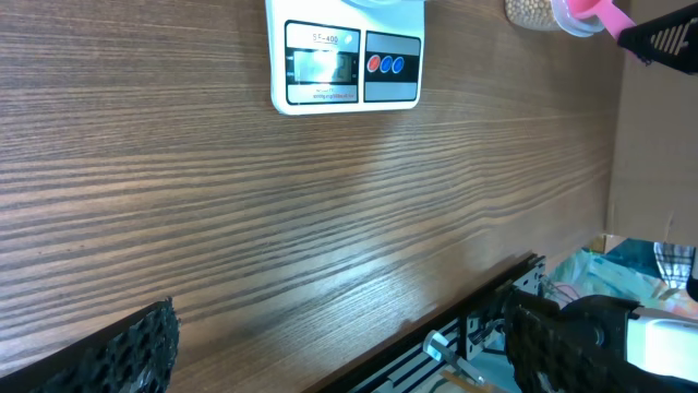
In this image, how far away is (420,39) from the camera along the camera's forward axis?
31.7 cm

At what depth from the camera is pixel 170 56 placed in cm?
21.1

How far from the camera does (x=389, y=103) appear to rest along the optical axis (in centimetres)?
31.2

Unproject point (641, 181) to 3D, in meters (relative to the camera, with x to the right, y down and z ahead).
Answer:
(0.656, -0.035, 0.787)

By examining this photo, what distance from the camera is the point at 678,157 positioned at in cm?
73.7

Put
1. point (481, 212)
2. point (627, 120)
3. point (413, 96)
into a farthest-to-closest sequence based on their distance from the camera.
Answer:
1. point (627, 120)
2. point (481, 212)
3. point (413, 96)

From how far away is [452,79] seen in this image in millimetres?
389

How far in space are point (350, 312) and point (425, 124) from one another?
20.4 cm

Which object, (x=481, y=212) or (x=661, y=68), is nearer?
(x=481, y=212)

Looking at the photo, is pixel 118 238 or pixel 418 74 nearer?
pixel 118 238

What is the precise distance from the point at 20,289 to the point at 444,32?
397mm

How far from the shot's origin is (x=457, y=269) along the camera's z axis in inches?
17.59

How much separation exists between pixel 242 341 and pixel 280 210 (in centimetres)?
10.3

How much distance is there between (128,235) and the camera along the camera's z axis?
21.0 centimetres

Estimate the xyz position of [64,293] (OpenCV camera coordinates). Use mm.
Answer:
(-158, 53, 194)

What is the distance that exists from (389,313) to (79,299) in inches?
10.66

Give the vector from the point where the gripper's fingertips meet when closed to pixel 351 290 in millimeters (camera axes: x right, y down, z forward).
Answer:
(3, 54, 238)

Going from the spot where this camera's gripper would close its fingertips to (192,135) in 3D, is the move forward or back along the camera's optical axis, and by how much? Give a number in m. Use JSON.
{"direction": "forward", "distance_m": 0.130}

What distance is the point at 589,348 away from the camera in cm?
7.0

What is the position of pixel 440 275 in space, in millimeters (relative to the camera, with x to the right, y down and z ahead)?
(108, 93, 424)

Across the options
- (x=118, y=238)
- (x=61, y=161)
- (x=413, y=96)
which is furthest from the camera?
(x=413, y=96)

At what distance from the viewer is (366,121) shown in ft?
1.04

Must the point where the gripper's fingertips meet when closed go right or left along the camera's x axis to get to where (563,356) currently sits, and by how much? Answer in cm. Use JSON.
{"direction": "right", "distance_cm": 4.7}

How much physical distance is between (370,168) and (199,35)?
0.570ft

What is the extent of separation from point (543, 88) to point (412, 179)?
31.8 cm

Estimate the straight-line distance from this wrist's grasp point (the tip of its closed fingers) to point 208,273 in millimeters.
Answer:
179
